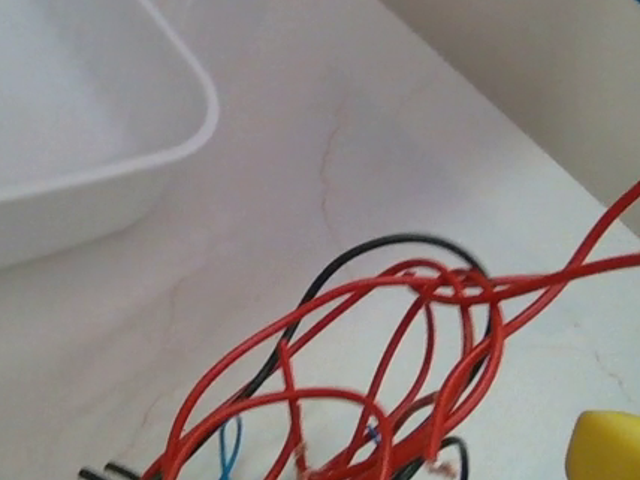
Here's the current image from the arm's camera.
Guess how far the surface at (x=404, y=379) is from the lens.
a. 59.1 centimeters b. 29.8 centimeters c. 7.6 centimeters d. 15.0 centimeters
b
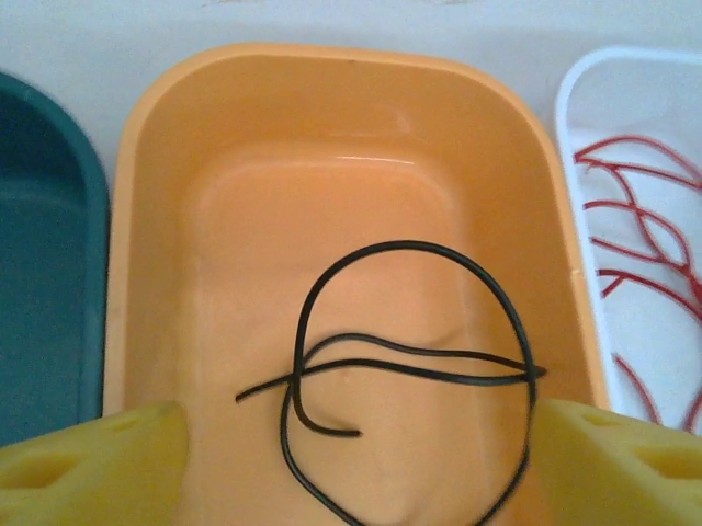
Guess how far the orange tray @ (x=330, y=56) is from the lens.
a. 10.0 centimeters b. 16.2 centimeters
b
